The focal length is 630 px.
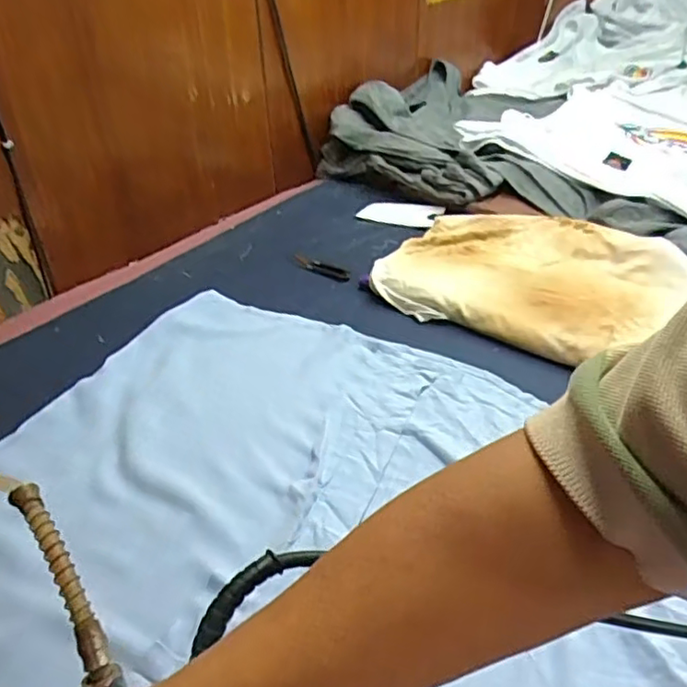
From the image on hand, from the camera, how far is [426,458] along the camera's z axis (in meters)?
0.569

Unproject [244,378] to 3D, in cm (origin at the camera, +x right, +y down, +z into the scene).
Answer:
(-10.3, 3.6, 65.9)

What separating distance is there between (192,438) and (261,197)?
56.5 cm

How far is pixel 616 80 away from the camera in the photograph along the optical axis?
1221 millimetres

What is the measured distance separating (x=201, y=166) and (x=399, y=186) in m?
0.309

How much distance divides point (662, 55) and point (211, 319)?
4.127 feet

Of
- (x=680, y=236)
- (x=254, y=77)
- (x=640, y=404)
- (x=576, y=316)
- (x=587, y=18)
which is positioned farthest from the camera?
(x=587, y=18)

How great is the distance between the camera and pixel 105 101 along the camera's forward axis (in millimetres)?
804

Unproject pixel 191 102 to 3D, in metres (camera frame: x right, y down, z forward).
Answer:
(-0.217, -0.343, 0.903)

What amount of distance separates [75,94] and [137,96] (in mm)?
98

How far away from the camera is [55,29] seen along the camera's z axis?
2.358 ft

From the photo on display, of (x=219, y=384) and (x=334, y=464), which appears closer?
(x=334, y=464)

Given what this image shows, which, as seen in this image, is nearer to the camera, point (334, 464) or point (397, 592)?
point (397, 592)

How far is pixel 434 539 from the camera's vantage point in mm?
222

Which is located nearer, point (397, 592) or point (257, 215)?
point (397, 592)

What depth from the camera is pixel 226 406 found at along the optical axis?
625 millimetres

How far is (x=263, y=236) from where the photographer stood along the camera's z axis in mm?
932

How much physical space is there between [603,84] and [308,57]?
58.8 cm

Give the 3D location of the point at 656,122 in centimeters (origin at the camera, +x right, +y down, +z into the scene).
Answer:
(57.0, -40.4, 115.6)

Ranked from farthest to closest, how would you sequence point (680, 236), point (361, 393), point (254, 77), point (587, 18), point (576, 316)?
point (587, 18) > point (254, 77) > point (680, 236) > point (576, 316) > point (361, 393)

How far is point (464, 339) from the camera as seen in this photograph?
28.15 inches

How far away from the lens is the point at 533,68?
4.517 ft

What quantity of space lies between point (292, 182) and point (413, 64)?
522mm
